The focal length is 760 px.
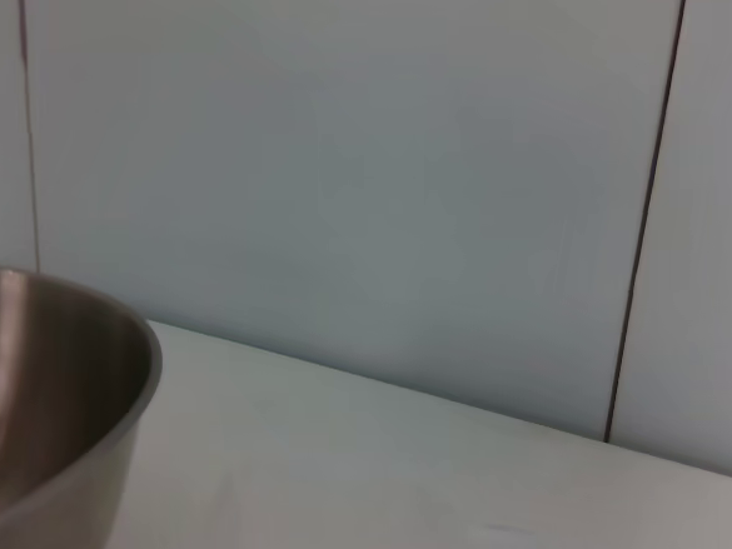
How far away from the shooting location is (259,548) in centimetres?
28.6

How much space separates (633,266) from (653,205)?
31mm

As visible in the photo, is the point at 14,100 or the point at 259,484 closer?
the point at 259,484

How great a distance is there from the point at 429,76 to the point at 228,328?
0.208 meters

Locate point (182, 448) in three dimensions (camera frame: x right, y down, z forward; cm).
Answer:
(-8.4, 8.0, 35.0)

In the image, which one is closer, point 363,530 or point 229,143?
point 363,530

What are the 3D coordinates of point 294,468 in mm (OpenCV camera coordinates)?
(-32, 87, 340)

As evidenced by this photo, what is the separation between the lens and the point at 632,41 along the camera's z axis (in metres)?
0.339

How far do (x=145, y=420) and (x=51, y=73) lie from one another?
252mm

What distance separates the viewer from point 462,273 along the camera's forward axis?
40.4 centimetres

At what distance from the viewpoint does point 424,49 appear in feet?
1.248

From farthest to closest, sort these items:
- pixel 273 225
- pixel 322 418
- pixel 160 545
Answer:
pixel 273 225, pixel 322 418, pixel 160 545

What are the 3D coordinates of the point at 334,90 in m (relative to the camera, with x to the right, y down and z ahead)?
(-0.017, -0.099, 0.408)

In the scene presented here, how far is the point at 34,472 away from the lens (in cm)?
27.5

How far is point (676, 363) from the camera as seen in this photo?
1.209 ft

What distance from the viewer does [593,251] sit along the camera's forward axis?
37.1 cm

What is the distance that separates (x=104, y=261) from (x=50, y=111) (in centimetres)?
10.3

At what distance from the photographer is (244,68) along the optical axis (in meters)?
0.428

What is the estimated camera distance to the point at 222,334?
1.607 ft

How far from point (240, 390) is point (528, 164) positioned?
0.633 feet

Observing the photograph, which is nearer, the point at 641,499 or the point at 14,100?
the point at 641,499

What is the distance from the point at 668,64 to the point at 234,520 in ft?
0.878

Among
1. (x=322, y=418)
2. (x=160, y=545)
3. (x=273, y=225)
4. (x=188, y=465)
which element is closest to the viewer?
(x=160, y=545)
